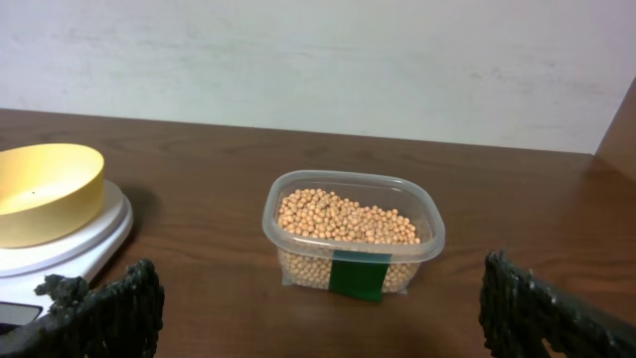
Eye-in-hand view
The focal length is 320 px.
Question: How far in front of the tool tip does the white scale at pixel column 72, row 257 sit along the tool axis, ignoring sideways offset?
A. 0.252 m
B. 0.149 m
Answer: B

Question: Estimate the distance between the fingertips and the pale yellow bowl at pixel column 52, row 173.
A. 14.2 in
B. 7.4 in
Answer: A

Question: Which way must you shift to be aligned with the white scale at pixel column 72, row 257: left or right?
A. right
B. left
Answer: B

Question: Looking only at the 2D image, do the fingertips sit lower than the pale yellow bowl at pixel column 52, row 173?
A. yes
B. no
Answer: A

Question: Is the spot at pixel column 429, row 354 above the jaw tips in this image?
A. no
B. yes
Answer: A

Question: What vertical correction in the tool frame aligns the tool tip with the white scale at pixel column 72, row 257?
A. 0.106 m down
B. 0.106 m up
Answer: A

